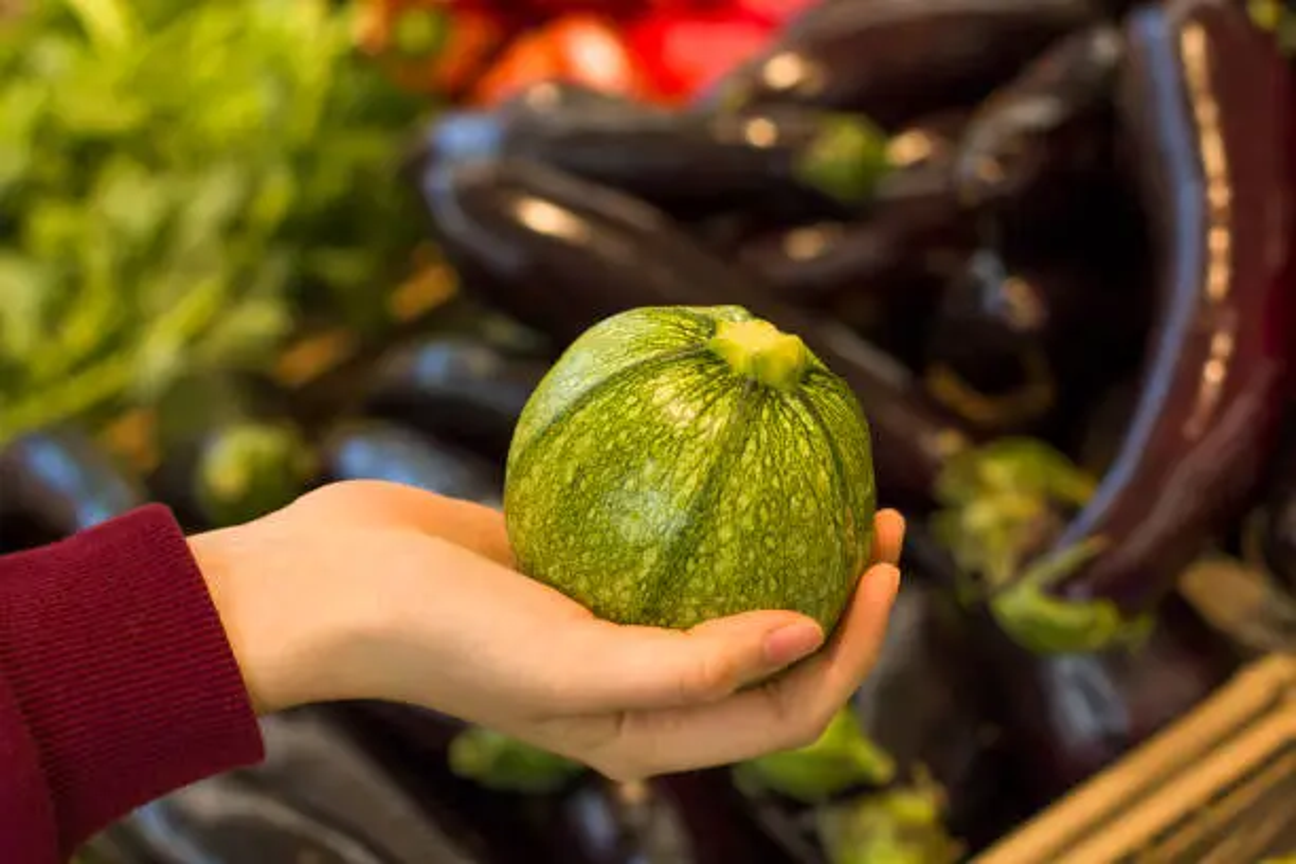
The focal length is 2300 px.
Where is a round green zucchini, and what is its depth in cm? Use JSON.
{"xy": [691, 473], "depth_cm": 53.9}
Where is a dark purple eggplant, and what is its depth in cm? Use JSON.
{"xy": [653, 263], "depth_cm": 85.5}
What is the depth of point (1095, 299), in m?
0.894
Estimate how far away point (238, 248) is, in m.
1.138
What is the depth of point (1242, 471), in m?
0.775
